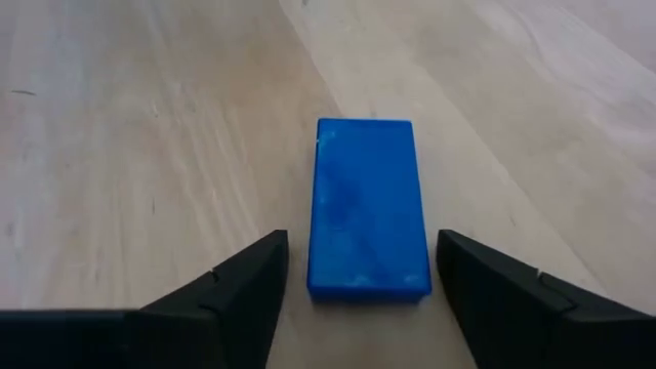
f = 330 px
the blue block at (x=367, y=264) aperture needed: 3.3 centimetres
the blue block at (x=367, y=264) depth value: 9.4 centimetres
